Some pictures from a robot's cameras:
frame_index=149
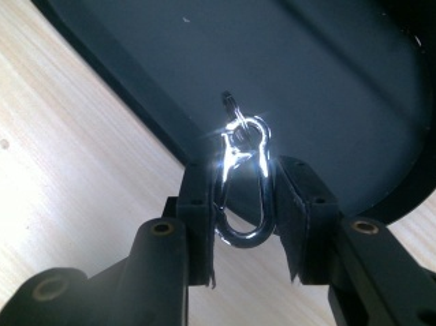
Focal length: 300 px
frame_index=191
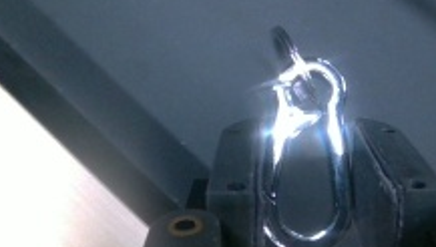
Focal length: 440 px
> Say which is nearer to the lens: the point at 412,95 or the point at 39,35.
The point at 412,95.
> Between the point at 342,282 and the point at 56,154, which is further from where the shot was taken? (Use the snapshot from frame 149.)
The point at 56,154.
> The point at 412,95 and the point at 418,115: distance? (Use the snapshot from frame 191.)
Roughly 0.7 cm.
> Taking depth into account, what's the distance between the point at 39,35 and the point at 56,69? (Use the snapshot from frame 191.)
Roughly 1.4 cm.
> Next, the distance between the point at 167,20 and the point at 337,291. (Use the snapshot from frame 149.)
Roughly 17.2 cm.
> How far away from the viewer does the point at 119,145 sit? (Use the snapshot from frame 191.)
Roughly 15.8 cm.
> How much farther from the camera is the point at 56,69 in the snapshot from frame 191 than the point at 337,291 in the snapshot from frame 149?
9.0 cm.
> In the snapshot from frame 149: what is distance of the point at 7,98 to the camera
Roughly 18.8 cm.
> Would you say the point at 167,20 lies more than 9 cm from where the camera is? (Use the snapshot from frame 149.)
Yes.
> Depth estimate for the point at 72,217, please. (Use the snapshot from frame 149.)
Roughly 18.9 cm.
